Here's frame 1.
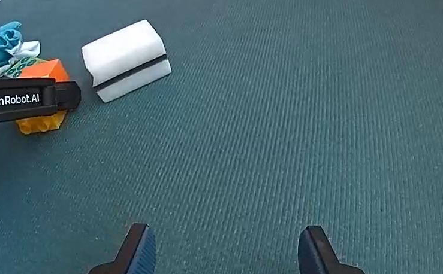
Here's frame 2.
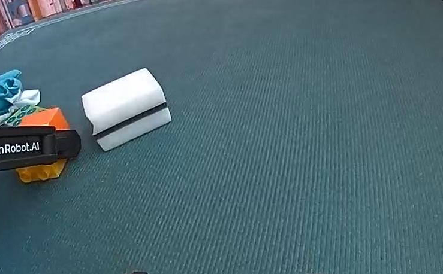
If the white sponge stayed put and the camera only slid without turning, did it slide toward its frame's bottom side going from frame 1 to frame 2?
No.
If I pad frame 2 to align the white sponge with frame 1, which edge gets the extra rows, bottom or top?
Bottom.
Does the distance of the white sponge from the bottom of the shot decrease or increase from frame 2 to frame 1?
Increase.
